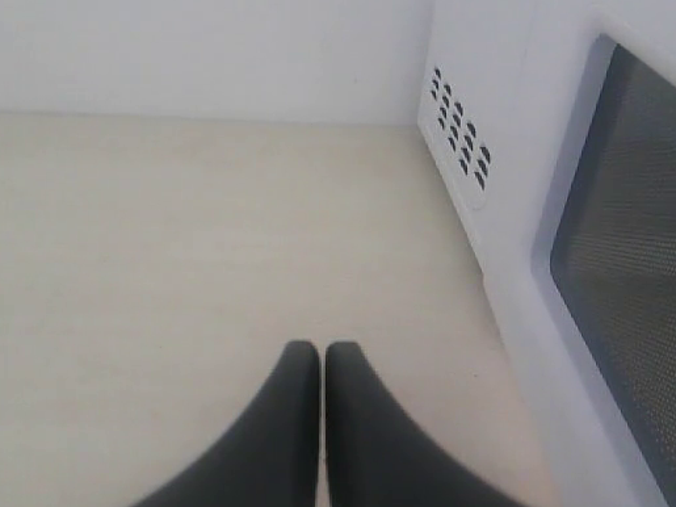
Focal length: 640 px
From where the picture was taken, point 179,460 is about 281mm away.
The picture puts point 473,146 at a depth of 404mm.
Straight-line distance, point 179,460 to point 513,411: 157mm.
The range from the camera to point 231,57 is 523mm.
From the lens, point 578,26 is about 270mm away.
The depth at point 513,411 is 314mm.
